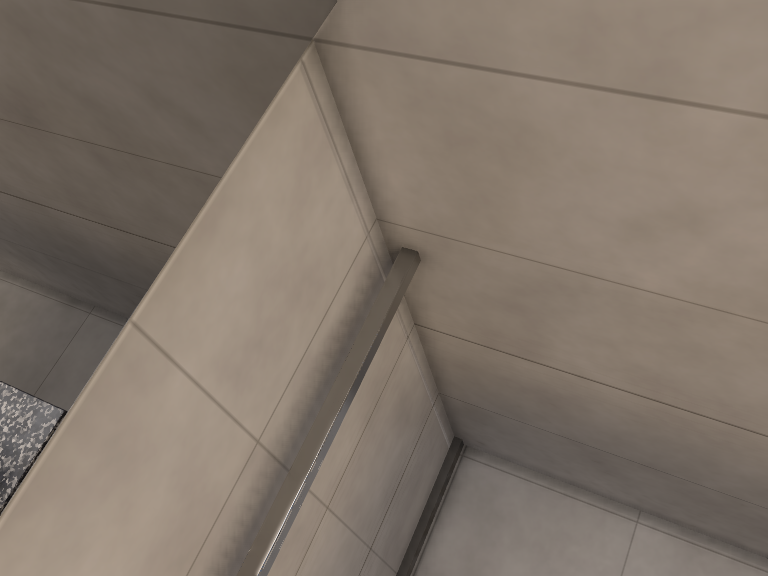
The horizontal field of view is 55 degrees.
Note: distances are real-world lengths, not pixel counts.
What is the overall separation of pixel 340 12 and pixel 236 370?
36.3cm

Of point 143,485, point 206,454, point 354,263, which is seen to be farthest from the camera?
point 354,263

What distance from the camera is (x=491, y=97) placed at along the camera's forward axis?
676 millimetres

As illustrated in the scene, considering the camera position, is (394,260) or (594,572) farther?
(594,572)

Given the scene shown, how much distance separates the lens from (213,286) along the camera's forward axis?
67.8 cm

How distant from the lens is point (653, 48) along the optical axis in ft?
1.820

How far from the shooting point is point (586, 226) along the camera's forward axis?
0.783m

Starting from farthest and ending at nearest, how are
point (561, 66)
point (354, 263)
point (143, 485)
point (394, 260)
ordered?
1. point (394, 260)
2. point (354, 263)
3. point (143, 485)
4. point (561, 66)

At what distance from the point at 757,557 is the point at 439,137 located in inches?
47.97

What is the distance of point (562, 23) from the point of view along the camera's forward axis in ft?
1.874

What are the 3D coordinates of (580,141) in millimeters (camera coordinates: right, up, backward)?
(180, 134, -676)

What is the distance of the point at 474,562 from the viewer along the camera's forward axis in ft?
5.192

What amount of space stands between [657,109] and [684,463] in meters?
0.817

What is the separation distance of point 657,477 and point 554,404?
0.271m

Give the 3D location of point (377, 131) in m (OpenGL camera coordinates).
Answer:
(-0.007, 0.170, -0.799)

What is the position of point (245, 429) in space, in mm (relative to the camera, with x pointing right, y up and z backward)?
(-152, -155, -805)

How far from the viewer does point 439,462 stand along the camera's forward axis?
5.362 feet

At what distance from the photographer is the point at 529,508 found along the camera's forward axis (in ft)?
5.302

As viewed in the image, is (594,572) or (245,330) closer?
(245,330)

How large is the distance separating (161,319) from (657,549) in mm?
1283

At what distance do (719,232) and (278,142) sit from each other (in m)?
0.430

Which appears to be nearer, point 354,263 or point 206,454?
point 206,454

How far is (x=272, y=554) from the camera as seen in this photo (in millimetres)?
837
